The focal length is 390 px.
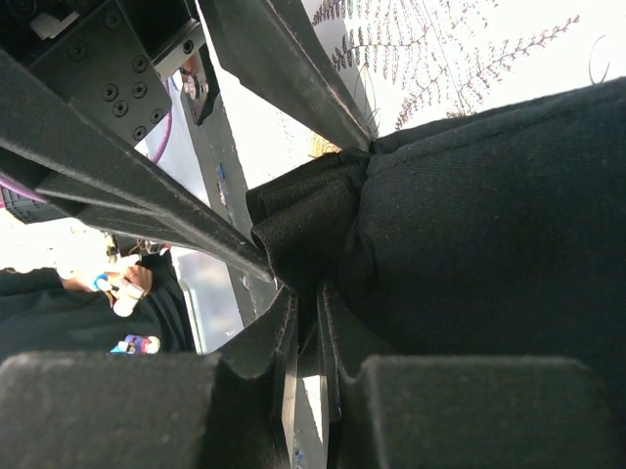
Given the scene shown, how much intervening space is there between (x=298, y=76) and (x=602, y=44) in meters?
0.08

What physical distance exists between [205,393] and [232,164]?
280 mm

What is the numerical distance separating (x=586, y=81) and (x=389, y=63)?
6.3cm

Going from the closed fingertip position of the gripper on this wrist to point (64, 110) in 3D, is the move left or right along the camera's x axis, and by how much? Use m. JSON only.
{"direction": "left", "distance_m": 0.057}

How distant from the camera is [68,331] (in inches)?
34.64

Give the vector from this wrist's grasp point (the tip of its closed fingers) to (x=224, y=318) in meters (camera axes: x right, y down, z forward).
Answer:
(-0.103, 0.074, 0.301)

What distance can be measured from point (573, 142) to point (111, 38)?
0.13 meters

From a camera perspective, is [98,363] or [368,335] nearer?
[98,363]

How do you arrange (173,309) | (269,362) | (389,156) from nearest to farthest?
(269,362) → (389,156) → (173,309)

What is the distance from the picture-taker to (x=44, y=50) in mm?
108

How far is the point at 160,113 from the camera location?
15.3 cm

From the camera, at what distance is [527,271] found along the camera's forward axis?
0.09m

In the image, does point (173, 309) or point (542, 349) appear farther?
point (173, 309)

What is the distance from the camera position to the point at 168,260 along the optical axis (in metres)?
1.04

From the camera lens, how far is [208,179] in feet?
1.21

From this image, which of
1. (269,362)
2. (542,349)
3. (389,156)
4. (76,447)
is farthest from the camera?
(389,156)

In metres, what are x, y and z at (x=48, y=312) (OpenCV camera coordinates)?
(-0.618, 0.171, 0.887)

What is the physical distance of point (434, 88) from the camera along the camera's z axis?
114 mm

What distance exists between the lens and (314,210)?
0.412 feet

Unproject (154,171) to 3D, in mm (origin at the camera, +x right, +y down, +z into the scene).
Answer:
(-42, -18, 102)

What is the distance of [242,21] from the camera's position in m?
0.12

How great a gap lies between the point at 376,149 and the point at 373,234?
1.23 inches

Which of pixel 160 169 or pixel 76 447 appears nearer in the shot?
pixel 76 447

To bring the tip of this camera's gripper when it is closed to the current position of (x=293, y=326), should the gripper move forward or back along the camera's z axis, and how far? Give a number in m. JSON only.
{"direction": "back", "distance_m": 0.045}

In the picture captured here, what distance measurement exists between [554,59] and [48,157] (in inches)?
4.62

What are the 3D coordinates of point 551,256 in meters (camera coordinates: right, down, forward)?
(0.054, 0.004, 0.087)

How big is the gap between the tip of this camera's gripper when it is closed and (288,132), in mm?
93
